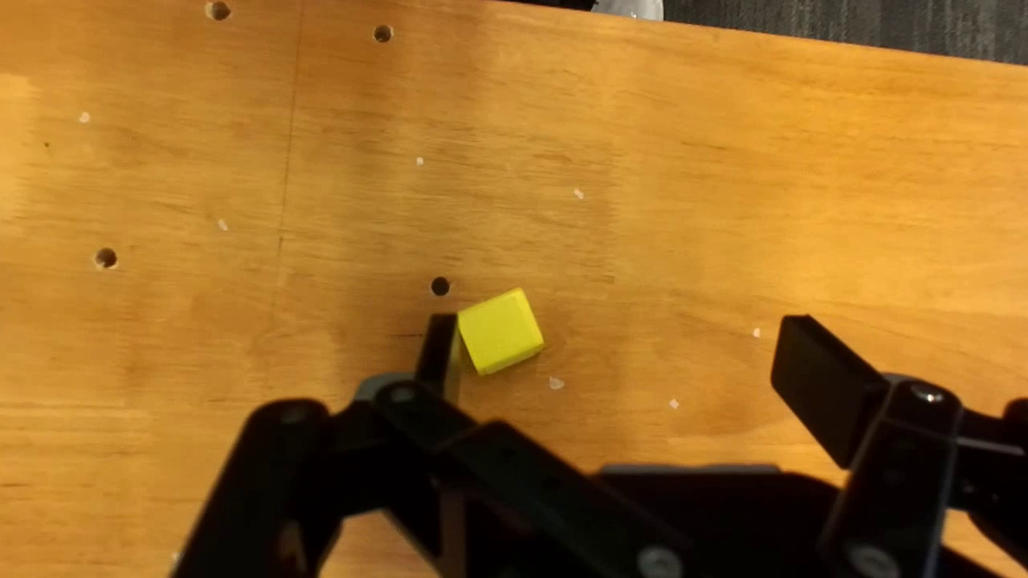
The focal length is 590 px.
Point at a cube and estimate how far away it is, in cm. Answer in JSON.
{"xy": [499, 332], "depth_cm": 27.0}
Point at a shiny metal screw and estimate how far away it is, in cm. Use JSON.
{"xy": [927, 393], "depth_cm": 11.7}
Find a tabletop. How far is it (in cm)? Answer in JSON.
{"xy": [698, 265], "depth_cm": 31.2}
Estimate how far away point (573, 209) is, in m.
0.308
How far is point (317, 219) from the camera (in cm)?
29.7
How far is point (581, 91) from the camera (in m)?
0.312
